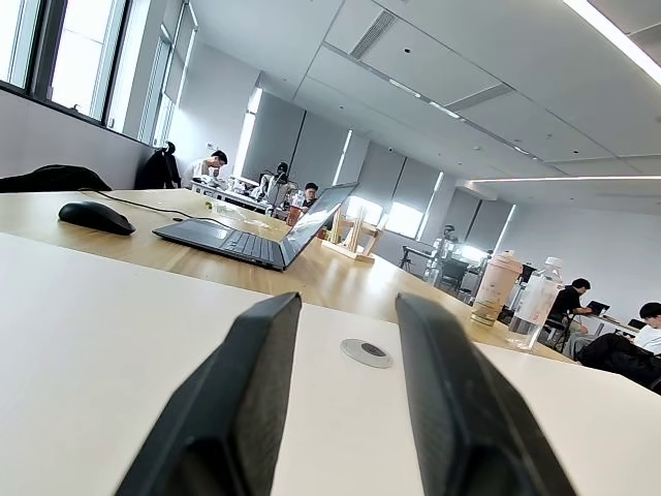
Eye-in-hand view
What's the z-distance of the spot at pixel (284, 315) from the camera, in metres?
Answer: approximately 0.085 m
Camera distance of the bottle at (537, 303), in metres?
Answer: approximately 0.662 m
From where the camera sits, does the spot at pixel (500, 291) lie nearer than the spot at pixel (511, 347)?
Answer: no
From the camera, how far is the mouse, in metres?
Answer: approximately 0.475 m
